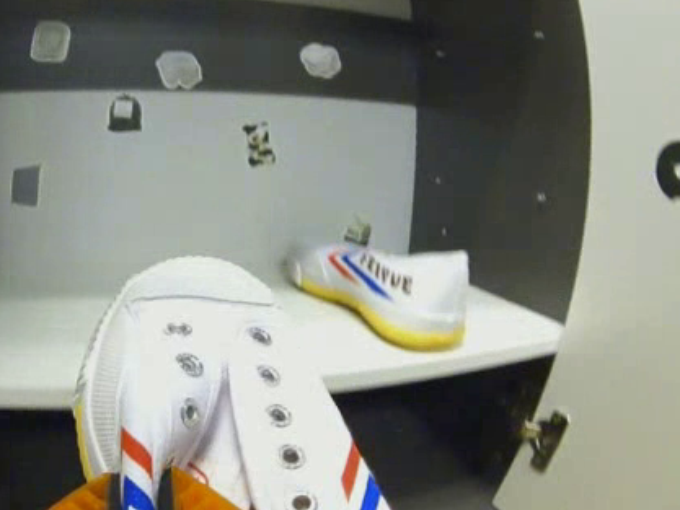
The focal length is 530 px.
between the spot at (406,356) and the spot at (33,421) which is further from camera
the spot at (33,421)
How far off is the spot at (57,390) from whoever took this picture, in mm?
roughly 240 mm
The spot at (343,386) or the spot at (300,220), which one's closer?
the spot at (343,386)
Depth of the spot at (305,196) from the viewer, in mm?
roughly 560 mm
